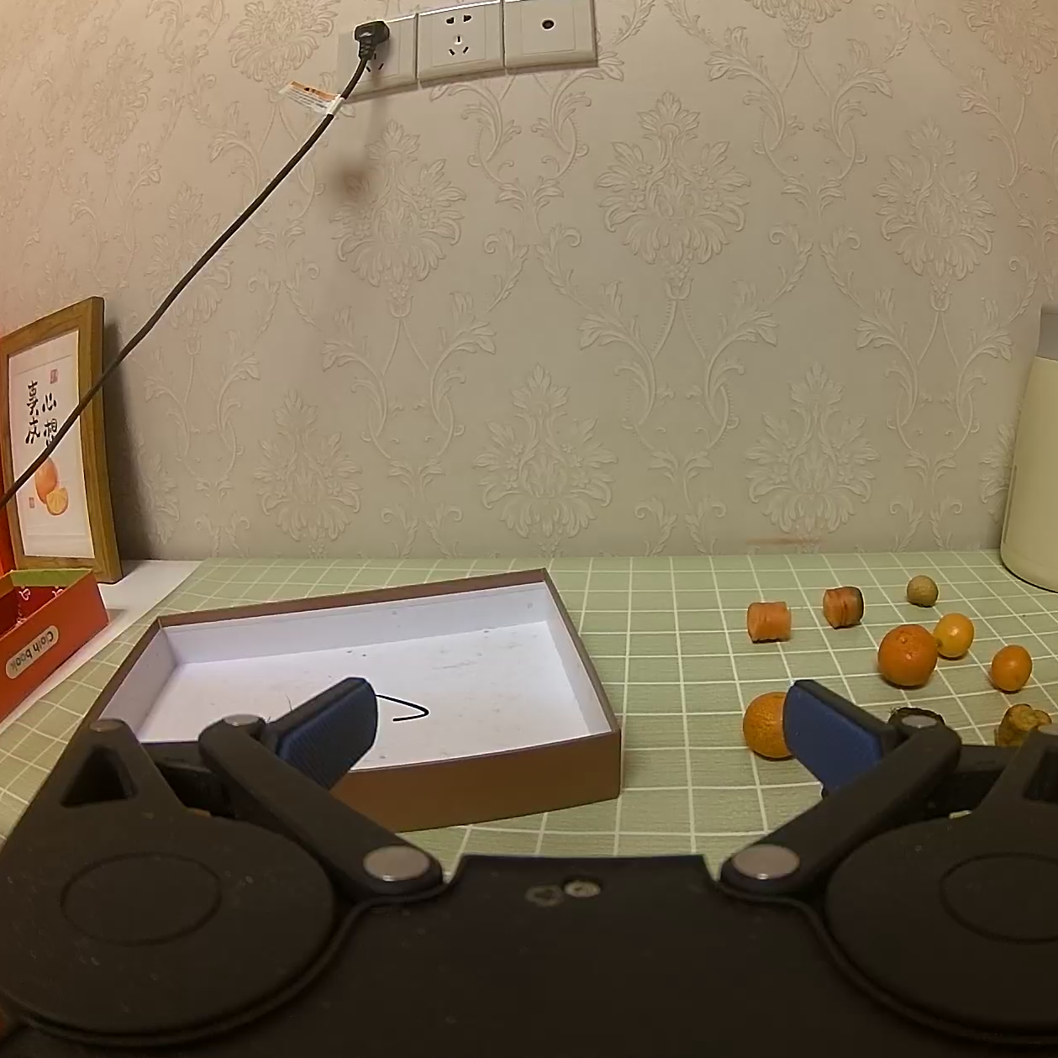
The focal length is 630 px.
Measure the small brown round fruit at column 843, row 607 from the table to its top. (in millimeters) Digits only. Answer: 29
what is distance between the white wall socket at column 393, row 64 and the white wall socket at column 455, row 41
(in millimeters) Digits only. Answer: 66
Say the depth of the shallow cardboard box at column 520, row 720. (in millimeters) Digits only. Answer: 383
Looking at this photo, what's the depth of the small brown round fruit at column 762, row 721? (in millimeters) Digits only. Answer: 329
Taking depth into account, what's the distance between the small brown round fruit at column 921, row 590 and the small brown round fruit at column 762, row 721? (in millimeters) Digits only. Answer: 248
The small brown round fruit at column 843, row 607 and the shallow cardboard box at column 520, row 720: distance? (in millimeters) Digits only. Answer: 258
